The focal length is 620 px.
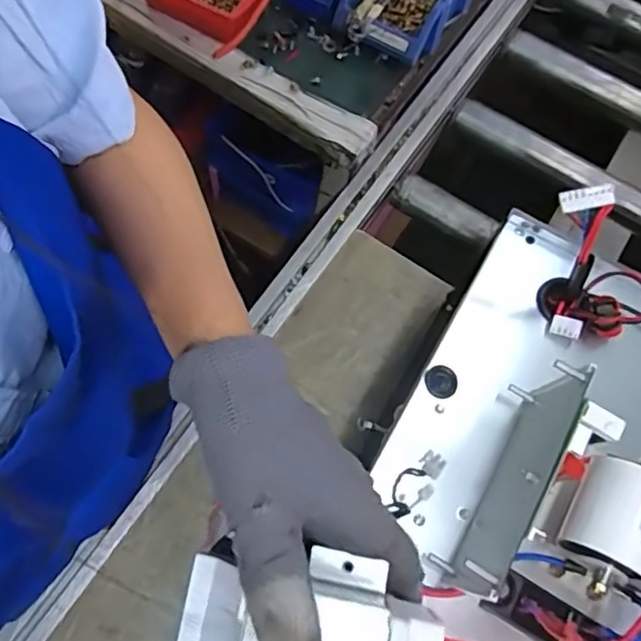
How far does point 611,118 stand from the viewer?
88.7 cm

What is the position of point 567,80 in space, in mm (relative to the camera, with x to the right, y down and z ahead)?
(343, -337, 879)

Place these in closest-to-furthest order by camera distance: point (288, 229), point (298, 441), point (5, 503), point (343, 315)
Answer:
point (298, 441)
point (5, 503)
point (343, 315)
point (288, 229)

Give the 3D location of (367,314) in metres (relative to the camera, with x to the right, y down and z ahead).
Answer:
(0.050, -0.009, 0.699)

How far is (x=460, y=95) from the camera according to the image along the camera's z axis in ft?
2.817

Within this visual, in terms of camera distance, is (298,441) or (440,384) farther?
(440,384)

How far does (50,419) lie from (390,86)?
1.989ft

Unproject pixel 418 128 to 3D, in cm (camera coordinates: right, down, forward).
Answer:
(12.6, -25.1, 80.6)

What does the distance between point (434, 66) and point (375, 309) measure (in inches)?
13.94

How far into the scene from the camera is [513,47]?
0.879 meters

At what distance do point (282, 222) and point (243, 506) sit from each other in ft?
2.556

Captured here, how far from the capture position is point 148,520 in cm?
59.4

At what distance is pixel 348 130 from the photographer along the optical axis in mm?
742

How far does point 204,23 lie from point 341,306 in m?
0.401

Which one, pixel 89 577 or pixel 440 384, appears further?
pixel 89 577

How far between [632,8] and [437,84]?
0.326 m

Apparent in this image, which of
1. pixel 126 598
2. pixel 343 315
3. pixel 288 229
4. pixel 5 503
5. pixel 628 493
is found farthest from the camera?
pixel 288 229

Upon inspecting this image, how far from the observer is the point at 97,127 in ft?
1.067

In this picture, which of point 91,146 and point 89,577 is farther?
point 89,577

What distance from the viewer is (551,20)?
1191mm

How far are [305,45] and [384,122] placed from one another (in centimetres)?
14.7

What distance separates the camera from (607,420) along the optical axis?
1.314ft

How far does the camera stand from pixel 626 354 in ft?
1.715
